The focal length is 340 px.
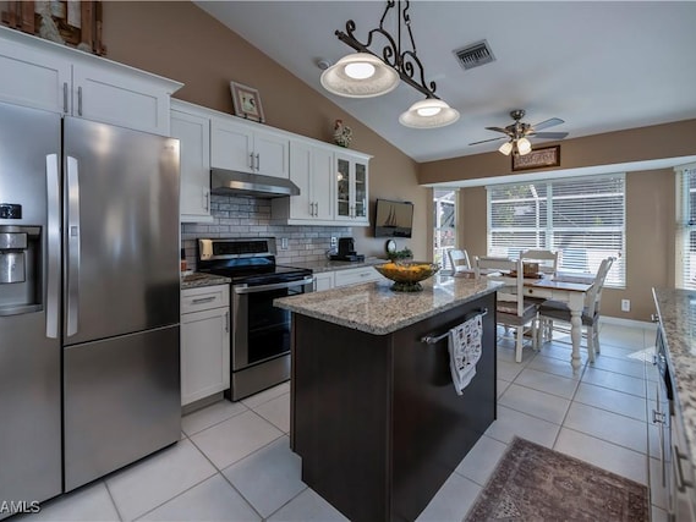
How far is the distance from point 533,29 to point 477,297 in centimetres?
224

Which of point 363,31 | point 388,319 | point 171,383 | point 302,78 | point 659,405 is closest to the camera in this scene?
point 388,319

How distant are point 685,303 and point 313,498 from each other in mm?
2230

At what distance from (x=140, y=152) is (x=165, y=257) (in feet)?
1.93

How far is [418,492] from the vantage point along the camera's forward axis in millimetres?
1541

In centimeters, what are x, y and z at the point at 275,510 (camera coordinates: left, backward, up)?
(34, -159, -118)

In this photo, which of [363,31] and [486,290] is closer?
[486,290]

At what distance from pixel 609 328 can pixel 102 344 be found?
5556mm

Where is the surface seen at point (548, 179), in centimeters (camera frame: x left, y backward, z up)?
(-306, -511, 125)

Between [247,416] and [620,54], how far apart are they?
411 cm

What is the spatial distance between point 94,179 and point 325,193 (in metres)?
2.35

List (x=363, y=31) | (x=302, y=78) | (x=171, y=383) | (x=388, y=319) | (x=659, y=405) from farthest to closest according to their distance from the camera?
1. (x=302, y=78)
2. (x=363, y=31)
3. (x=171, y=383)
4. (x=659, y=405)
5. (x=388, y=319)

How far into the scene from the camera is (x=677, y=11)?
2.30 meters

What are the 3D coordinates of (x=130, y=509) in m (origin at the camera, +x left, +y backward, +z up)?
(1.04, -1.60, -1.19)

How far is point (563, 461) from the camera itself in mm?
1916

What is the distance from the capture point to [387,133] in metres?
4.89

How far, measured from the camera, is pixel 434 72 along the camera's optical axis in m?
3.31

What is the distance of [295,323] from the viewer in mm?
1725

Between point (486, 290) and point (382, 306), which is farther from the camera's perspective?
point (486, 290)

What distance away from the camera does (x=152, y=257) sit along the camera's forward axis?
6.18 ft

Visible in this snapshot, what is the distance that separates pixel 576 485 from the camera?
1.73 meters

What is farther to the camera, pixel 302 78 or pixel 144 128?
pixel 302 78

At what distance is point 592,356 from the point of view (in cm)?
331
